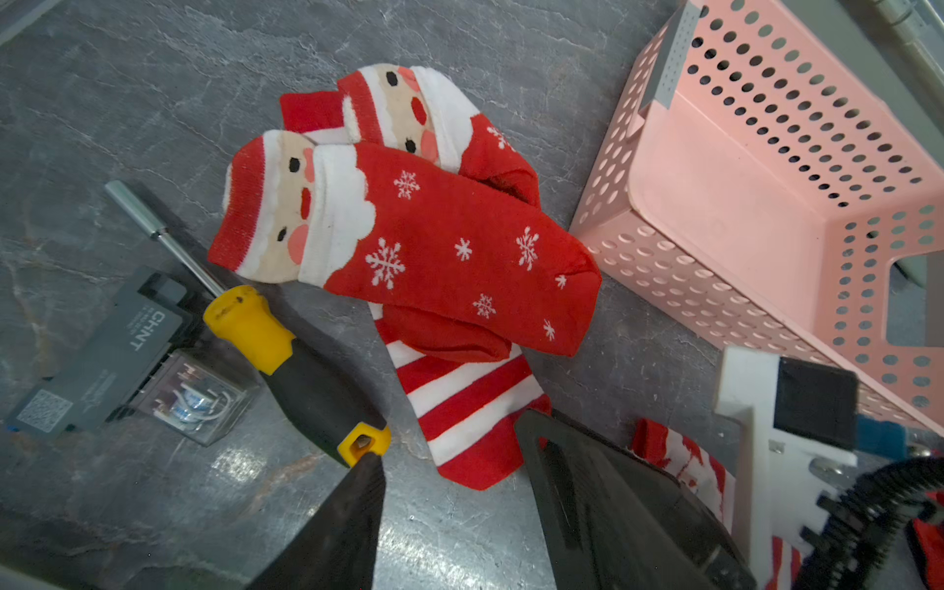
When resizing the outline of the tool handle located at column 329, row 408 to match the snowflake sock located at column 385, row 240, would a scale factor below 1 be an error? Yes.
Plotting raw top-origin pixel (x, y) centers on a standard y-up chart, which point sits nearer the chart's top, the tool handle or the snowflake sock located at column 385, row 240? The tool handle.
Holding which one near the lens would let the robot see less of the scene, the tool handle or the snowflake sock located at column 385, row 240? The snowflake sock.
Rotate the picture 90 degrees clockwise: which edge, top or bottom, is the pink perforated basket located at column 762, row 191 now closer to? Bottom.
